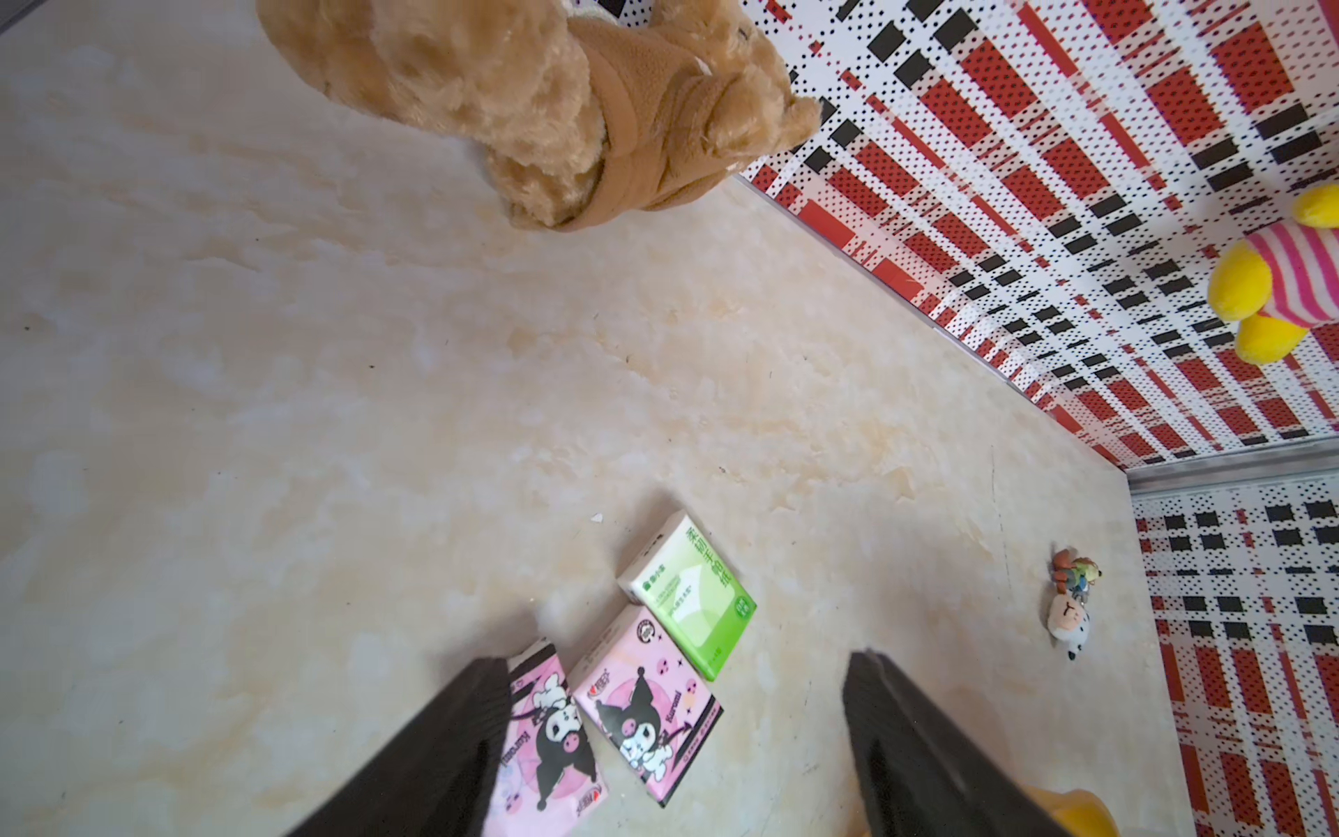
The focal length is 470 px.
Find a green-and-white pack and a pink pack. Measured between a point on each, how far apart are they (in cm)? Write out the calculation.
Green-and-white pack: pixel (681, 579), depth ~ 26.9 cm
Pink pack: pixel (644, 695), depth ~ 24.2 cm
Gap across the image ~ 5.1 cm
Depth gap = 26.9 - 24.2 = 2.7 cm
Total distance = sqrt(gap across the image**2 + depth gap**2) = sqrt(5.1**2 + 2.7**2) = 5.8 cm
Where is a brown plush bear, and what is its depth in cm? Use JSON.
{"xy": [616, 117], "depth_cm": 23.9}
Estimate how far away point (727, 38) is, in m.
0.300
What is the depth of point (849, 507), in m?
0.394
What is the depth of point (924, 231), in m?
0.503
